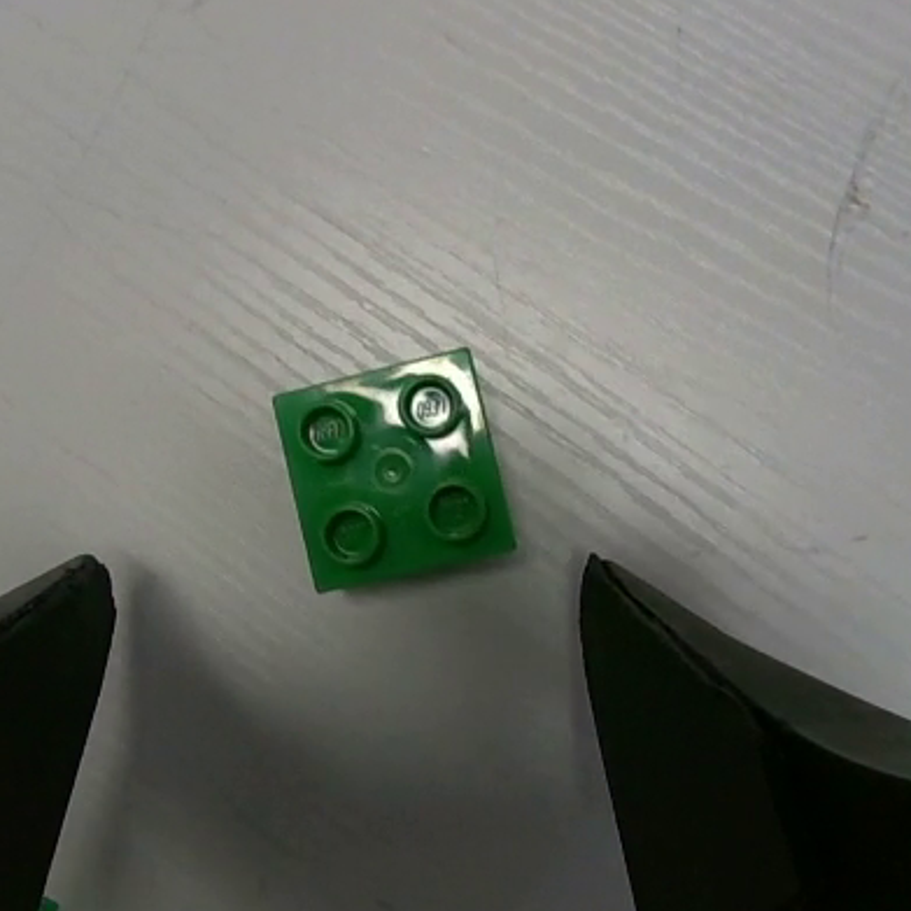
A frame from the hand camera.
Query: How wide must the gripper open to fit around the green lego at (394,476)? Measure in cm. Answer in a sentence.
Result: To fit around the green lego at (394,476), the fingers should spread 3.1 centimetres.
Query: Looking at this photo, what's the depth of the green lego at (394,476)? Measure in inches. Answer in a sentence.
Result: From the lens, the green lego at (394,476) is about 5.4 inches away.
